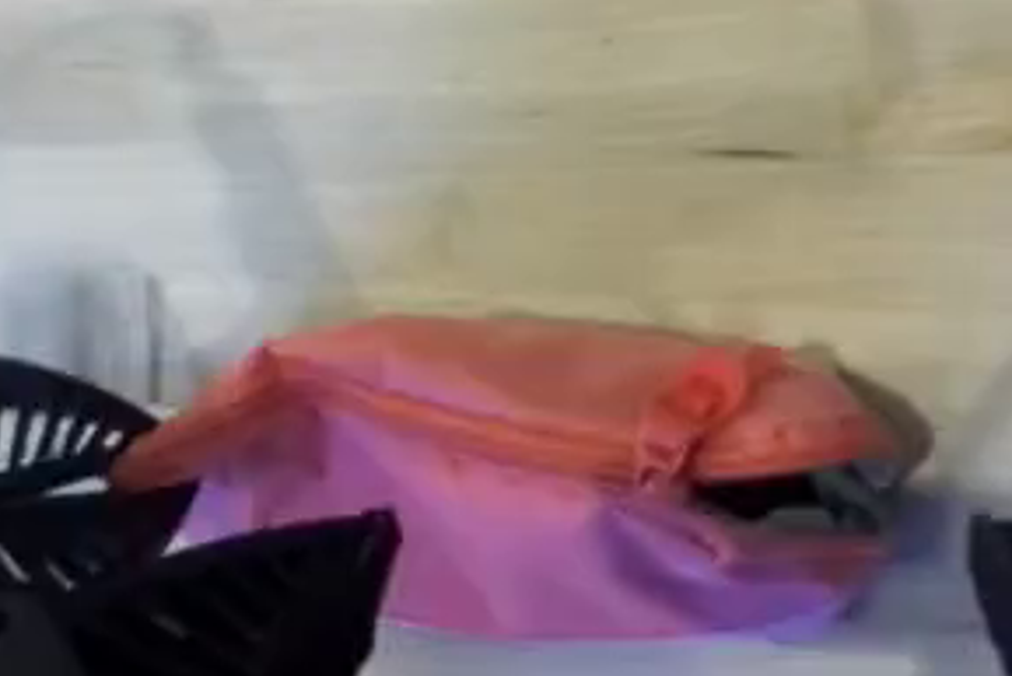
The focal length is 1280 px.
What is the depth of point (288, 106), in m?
0.430
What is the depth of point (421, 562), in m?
0.366
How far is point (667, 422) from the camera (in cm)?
29.8
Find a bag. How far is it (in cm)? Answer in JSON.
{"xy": [635, 478], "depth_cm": 29.8}
